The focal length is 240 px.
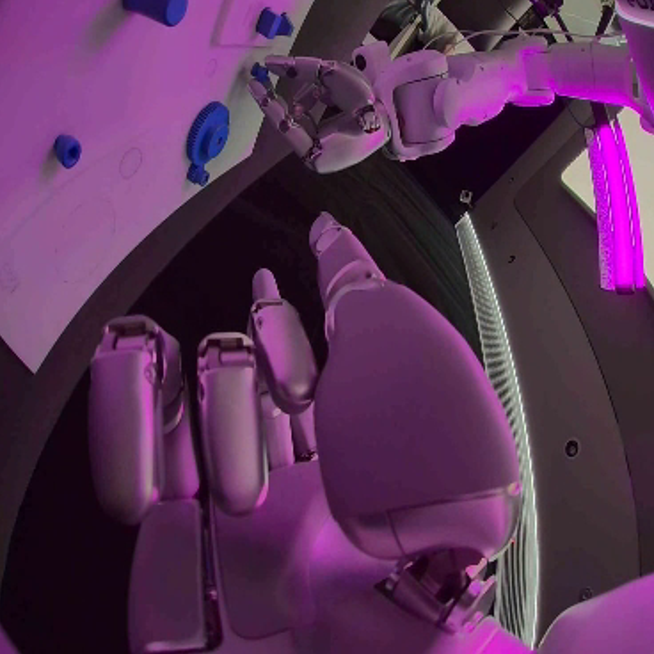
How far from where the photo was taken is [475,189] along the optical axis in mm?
2440

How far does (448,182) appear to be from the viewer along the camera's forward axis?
2.432 m

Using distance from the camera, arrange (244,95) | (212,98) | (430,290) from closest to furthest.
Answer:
(212,98), (244,95), (430,290)

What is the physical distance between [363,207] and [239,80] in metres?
1.165

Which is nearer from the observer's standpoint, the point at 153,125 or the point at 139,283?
the point at 153,125

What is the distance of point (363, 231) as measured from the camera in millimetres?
1176

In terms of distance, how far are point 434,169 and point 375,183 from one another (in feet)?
4.574

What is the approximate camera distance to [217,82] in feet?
0.572

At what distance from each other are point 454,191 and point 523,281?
130.5 centimetres

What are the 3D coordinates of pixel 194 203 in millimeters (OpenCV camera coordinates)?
(-195, -144, 302)

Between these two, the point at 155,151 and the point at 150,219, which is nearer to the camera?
the point at 155,151

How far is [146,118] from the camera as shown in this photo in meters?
0.127

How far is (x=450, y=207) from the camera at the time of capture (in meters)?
2.619

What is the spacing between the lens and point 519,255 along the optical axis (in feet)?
5.879

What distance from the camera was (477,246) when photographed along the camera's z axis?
2.317 metres

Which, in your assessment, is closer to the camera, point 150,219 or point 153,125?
point 153,125

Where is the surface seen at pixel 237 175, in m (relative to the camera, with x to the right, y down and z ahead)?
(-0.170, -0.228, 0.397)

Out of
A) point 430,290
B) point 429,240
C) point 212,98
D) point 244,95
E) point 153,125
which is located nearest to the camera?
point 153,125

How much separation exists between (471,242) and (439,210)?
0.484 metres

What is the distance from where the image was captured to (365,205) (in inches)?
51.35

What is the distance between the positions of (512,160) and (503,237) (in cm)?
104.9

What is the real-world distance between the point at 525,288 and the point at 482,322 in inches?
18.61

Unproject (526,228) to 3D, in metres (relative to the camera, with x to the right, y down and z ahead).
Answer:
(1.985, -0.775, 1.798)
